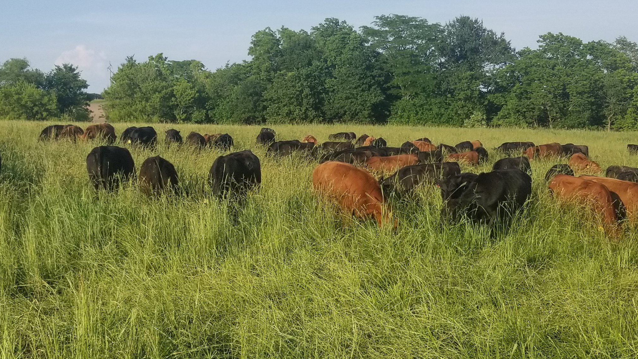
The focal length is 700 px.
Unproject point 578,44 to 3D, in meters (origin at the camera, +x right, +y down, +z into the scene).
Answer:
(23.84, -12.42, 65.14)

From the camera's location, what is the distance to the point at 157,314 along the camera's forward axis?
485cm

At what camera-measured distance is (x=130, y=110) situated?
56.6 meters

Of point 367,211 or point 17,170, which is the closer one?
point 367,211

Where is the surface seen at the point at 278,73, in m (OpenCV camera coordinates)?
(-3.39, -8.67, 57.54)

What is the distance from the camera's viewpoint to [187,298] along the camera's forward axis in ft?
17.4

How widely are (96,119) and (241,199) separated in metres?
56.9

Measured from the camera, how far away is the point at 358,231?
7.58 meters

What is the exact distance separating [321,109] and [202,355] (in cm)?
5268

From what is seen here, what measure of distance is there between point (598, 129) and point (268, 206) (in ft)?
150

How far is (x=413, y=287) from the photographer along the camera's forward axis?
568cm

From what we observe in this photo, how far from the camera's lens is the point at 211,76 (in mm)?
65197

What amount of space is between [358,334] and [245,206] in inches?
177

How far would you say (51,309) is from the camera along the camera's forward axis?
529 cm

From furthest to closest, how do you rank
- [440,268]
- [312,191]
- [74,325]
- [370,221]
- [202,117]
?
[202,117], [312,191], [370,221], [440,268], [74,325]

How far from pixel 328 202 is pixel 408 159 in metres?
7.14

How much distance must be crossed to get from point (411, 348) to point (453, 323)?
501 mm

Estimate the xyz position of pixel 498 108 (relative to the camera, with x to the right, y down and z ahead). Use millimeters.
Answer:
(14892, -5912, 58737)

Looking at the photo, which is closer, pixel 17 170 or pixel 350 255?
pixel 350 255

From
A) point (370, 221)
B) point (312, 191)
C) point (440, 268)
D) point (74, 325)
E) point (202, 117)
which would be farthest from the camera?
point (202, 117)

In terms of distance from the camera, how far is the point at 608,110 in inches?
2223

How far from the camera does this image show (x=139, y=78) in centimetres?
5896

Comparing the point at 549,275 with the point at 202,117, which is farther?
the point at 202,117
